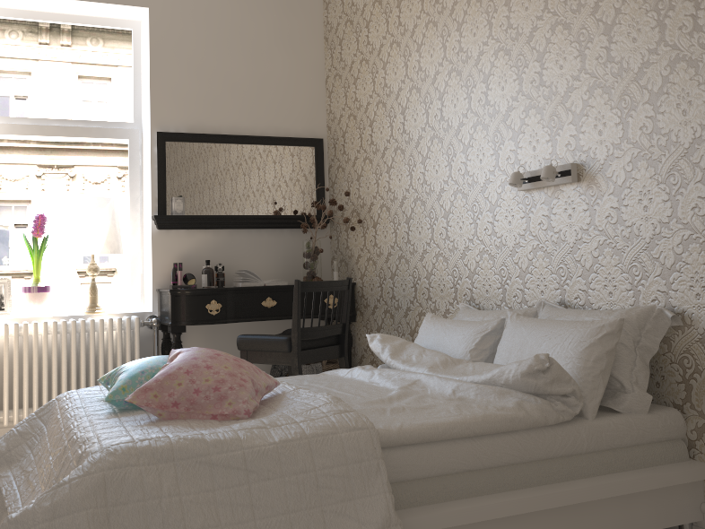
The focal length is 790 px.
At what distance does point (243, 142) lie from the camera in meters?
4.76

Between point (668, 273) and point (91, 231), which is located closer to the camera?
point (668, 273)

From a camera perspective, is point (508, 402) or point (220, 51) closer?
point (508, 402)

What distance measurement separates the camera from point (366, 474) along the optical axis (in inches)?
77.9

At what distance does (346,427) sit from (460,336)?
46.4 inches

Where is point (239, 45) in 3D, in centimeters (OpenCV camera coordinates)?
(-69, -135, 477)

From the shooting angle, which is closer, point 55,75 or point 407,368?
point 407,368

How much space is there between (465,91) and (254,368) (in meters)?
1.82

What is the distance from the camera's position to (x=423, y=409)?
2352 millimetres

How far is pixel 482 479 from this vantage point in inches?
87.3

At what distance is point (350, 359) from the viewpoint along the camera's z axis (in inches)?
185

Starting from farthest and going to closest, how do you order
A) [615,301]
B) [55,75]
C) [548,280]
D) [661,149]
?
[55,75], [548,280], [615,301], [661,149]

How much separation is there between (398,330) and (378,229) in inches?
22.7

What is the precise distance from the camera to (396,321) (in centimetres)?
426

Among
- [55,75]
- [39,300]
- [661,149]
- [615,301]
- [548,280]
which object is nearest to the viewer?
[661,149]

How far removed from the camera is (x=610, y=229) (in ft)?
9.24

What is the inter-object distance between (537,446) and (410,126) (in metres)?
2.14

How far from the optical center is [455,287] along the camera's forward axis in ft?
12.2

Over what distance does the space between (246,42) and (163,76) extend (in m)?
0.57

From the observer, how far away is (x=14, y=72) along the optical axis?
14.7 ft

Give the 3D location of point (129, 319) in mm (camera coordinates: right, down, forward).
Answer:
(-1214, 299, 4306)

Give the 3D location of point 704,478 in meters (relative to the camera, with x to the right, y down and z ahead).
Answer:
(1.05, 0.64, 2.47)

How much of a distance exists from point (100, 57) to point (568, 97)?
2974 mm
